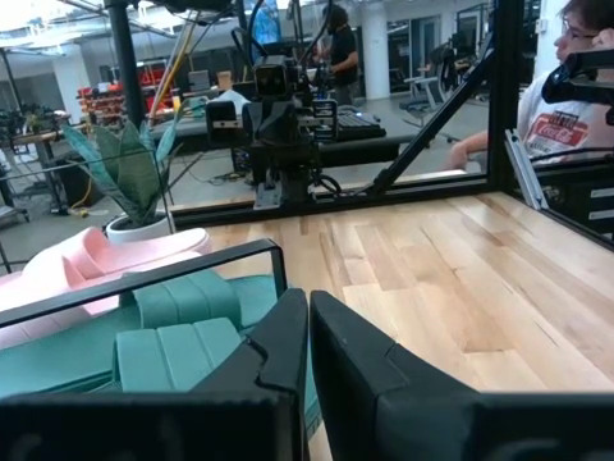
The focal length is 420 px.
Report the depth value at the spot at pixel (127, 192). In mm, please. Its depth is about 550 mm.
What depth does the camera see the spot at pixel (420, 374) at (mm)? Close to 64 mm.
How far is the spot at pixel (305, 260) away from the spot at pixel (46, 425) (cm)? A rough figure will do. Around 42 cm, point to point.
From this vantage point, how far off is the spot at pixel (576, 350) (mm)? About 304 mm from the camera.
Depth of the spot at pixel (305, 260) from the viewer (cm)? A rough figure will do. 45 cm or so.
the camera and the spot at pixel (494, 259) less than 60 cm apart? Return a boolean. True
